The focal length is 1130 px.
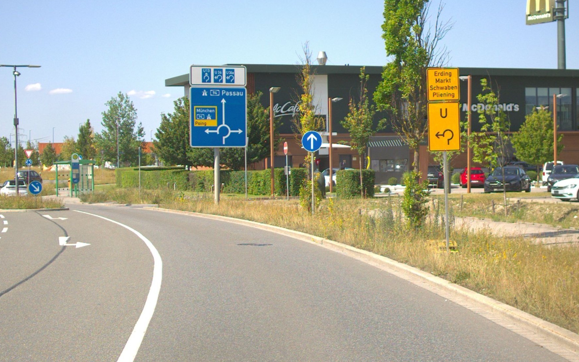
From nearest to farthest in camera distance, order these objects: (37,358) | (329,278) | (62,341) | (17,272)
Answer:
(37,358) → (62,341) → (329,278) → (17,272)

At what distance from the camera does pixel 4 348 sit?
32.3 feet

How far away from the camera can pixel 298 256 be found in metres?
21.0

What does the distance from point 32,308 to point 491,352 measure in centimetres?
550

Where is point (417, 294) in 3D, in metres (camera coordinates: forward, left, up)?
(14.28, -1.62, -1.43)

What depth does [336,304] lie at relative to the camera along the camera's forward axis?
43.7ft

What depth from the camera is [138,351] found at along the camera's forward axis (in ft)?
31.5

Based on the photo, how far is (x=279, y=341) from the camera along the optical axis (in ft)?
33.7

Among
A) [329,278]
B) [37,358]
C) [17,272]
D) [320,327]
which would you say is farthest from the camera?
[17,272]

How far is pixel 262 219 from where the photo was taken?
35.3 meters

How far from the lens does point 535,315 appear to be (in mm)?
11526

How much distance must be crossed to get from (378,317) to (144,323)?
2.49 meters

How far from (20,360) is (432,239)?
13422mm

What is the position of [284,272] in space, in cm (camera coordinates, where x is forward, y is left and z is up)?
(1751, 7, -141)

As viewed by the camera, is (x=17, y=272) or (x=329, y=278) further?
(x=17, y=272)

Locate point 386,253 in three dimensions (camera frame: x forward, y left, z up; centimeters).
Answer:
(2024, -173, -129)

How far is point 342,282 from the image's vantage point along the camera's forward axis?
52.7 ft

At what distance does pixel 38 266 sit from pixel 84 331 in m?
8.07

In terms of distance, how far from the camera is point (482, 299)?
13.1 meters

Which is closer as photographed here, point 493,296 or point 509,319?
point 509,319

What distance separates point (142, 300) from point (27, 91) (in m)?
44.7

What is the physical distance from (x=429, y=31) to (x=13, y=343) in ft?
44.6

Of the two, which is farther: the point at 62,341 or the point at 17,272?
the point at 17,272
